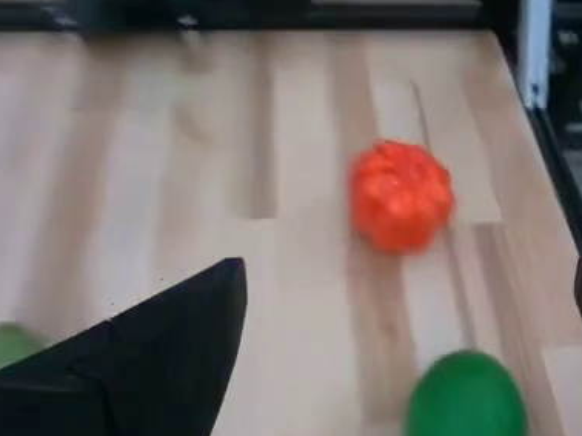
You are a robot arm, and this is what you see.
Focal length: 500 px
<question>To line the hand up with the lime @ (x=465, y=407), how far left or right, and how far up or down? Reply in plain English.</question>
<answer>Needs 4.3 centimeters right and 14.0 centimeters down to point at the lime @ (x=465, y=407).</answer>
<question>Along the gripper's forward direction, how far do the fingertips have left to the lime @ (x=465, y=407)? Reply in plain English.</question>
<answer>11.1 centimeters in the pointing direction.</answer>
